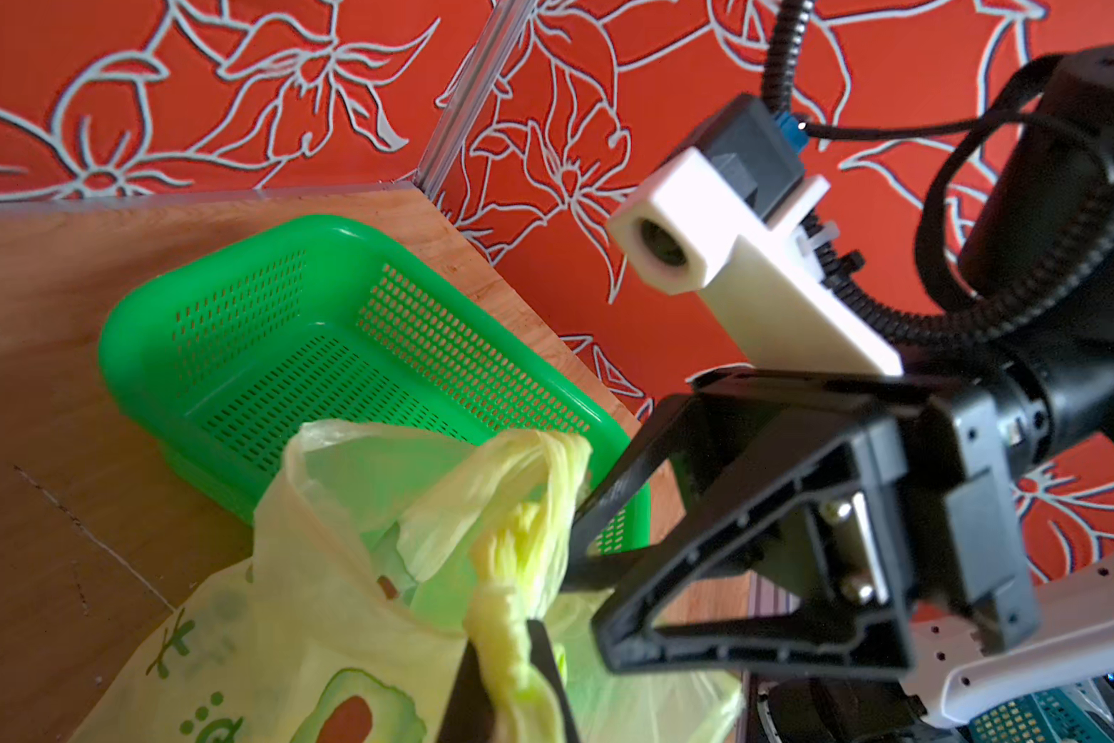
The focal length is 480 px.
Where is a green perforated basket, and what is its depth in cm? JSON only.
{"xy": [309, 325], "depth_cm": 44.5}
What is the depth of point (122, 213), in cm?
41.3
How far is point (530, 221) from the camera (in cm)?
75.8
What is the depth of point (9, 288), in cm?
32.6
